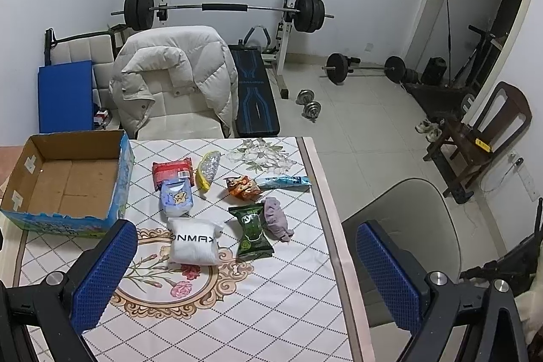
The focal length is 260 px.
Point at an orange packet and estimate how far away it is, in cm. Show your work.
Location: (244, 187)
Edge pixels: (226, 188), (259, 188)
Span in the image = 259 - 226 = 33 px
Real span: about 7.8 cm
Distance = focal length * real span / span in the image = 260 * 7.8 / 33 = 61.5 cm
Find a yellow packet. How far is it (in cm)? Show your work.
Location: (207, 172)
Edge pixels: (198, 190), (214, 150)
Span in the image = sqrt((214 - 198)^2 + (190 - 150)^2) = 43 px
Real span: about 11.3 cm
Distance = focal length * real span / span in the image = 260 * 11.3 / 43 = 68.3 cm
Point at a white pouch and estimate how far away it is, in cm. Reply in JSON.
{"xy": [192, 240], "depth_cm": 50.6}
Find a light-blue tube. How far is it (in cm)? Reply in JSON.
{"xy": [284, 183], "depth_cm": 67.0}
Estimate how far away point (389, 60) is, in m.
2.558
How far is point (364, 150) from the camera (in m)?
1.808
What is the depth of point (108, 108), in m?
1.242
